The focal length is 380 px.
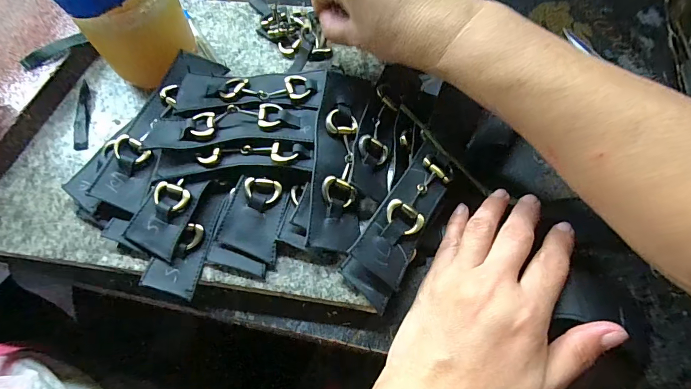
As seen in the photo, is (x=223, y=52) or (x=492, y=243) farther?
(x=223, y=52)

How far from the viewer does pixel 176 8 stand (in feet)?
0.989

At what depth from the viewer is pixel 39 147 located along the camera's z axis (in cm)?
31.2

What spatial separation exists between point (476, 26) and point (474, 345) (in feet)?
0.589

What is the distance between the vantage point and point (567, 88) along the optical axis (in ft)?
0.645

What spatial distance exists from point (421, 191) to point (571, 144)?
0.307ft

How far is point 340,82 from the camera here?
0.927ft

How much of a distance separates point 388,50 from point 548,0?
0.252m

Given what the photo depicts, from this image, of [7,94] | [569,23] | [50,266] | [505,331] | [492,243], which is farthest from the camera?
[569,23]

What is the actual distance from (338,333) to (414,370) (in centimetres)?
5.9

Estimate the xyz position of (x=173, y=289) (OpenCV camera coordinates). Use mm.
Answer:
(-114, 62, 250)

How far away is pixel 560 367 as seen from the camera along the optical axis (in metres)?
0.206

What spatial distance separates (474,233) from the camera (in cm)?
24.1

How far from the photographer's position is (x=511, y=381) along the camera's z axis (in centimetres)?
20.2

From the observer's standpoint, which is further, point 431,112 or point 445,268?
point 431,112

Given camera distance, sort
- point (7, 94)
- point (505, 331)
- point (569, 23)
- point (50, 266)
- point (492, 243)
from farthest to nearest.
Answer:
1. point (569, 23)
2. point (7, 94)
3. point (50, 266)
4. point (492, 243)
5. point (505, 331)

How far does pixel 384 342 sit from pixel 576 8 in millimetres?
370

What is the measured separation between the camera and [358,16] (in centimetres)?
24.1

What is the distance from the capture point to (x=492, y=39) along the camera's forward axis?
213 millimetres

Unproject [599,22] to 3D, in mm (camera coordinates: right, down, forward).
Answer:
(245, -165, 367)

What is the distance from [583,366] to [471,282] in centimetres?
7.1

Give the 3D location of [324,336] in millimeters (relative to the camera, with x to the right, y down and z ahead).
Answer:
(-15, 96, 258)

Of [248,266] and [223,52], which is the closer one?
[248,266]
